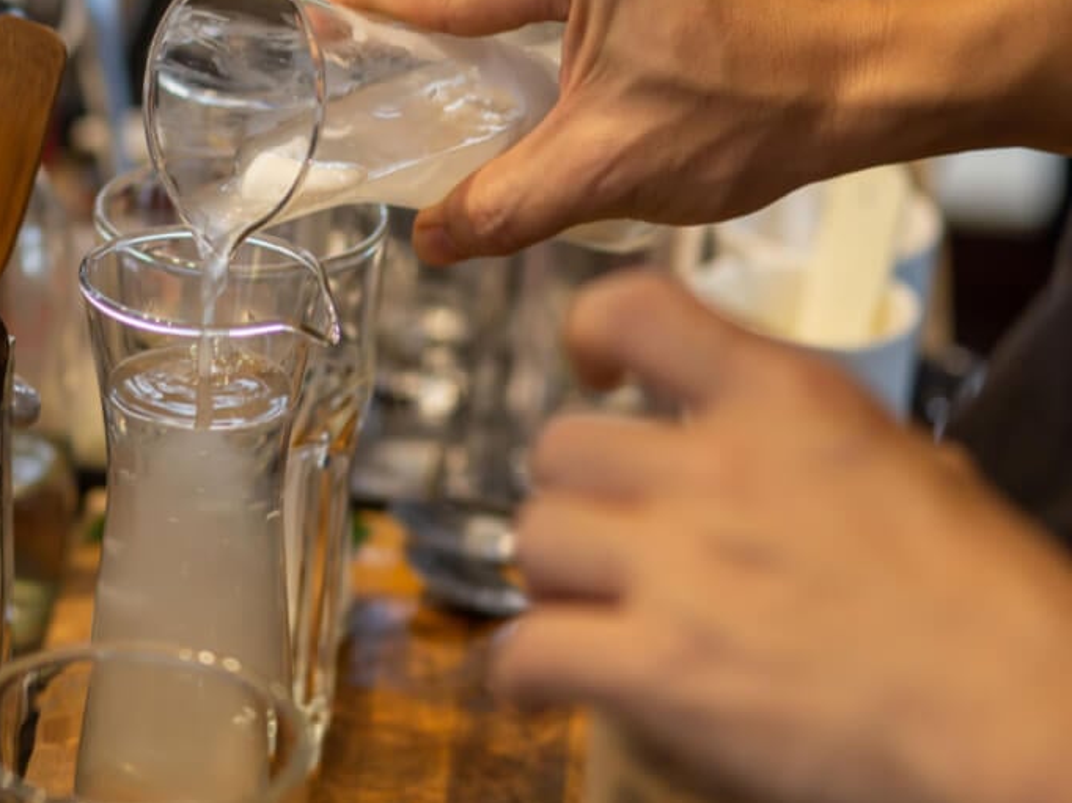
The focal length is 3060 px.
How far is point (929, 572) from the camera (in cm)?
51.2
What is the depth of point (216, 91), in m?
0.676
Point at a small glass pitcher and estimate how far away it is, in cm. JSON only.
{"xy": [327, 109], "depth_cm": 68.1}
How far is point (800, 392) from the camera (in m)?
0.525
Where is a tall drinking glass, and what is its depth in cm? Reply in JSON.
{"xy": [310, 428], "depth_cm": 72.9}
